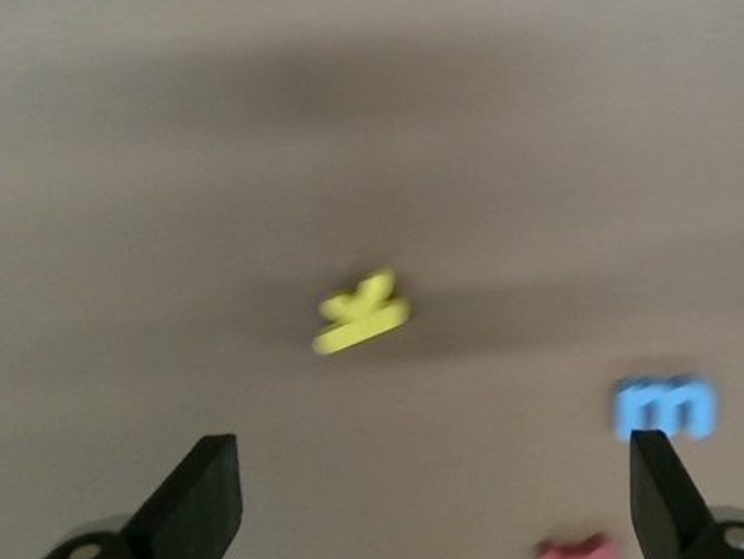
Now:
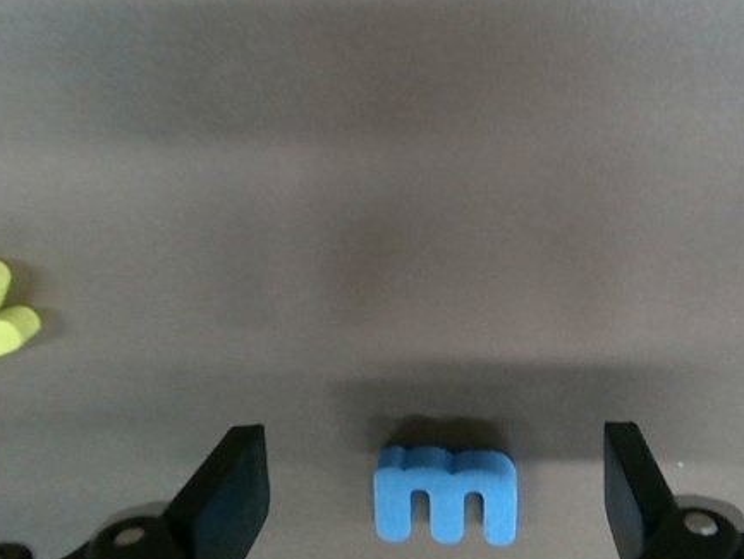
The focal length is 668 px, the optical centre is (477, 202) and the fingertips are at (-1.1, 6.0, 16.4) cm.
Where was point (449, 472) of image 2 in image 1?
[669, 389]
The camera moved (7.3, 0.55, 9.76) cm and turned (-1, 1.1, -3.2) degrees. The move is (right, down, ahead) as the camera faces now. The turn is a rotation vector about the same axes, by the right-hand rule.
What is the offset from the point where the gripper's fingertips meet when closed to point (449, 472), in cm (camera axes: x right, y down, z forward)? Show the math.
In image 1: (669, 389)
Lens distortion: small
Without the rotation = (669, 389) rotated by (1, -1.1, 3.2) degrees = (644, 386)
Shift in x = 644 - 449 = 195 px
Pixels from centre = 644 - 477 = 167 px
Depth = (focal length × move right - pixels from centre × move ahead) / shift = (668 × 7.3 - 167 × 9.76) / 195 = (4876.4 - 1629.92) / 195 = 3246.48 / 195 = 16.6 cm
Right of the camera = (x - centre x) × depth / focal length = (449 - 477) × 16.6 / 668 = -0.7 cm
Down from the camera = (y - centre y) × depth / focal length = (472 - 202) × 16.6 / 668 = 6.7 cm
From the fingertips = (right, down, depth) - fingertips = (-0.7, 6.7, 16.6) - (-1.1, 6.0, 16.4) = (0.4, 0.7, 0.2) cm
Between the fingers? yes
